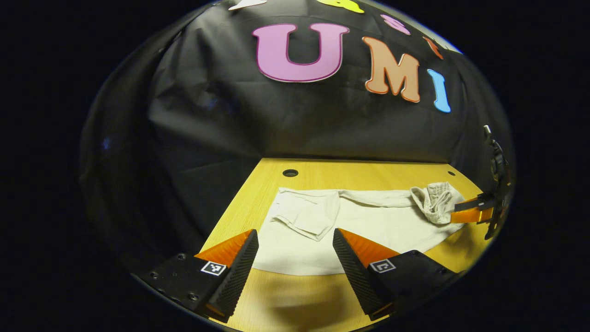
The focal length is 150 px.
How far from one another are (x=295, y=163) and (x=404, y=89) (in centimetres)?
58.7

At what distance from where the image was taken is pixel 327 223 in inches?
10.31

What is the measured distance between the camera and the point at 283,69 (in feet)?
1.197

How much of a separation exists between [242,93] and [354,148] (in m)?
0.473

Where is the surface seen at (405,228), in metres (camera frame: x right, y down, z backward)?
(0.229, 0.140, -0.218)

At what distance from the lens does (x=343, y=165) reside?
543 millimetres

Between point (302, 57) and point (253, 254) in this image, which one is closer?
point (253, 254)

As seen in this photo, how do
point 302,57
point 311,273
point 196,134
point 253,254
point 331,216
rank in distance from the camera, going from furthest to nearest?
point 196,134, point 302,57, point 331,216, point 311,273, point 253,254

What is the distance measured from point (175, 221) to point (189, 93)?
610 millimetres

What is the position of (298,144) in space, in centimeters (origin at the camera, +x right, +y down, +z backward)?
(1.4, -10.4, -54.2)

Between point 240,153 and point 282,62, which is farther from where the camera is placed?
point 240,153

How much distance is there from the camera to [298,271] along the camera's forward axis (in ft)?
0.549

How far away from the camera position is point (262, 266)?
175mm

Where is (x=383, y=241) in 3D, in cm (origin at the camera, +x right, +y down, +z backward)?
(15.9, 14.8, -20.0)

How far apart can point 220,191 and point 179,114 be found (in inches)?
16.21

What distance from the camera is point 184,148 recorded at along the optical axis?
18.52 inches

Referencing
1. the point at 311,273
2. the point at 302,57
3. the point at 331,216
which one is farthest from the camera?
the point at 302,57

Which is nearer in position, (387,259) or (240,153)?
(387,259)

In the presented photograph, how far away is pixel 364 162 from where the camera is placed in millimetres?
570

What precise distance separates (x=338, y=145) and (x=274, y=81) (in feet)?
1.142

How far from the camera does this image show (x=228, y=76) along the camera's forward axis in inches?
14.15

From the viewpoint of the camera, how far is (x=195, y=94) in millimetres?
369

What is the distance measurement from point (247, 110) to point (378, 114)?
1.569ft
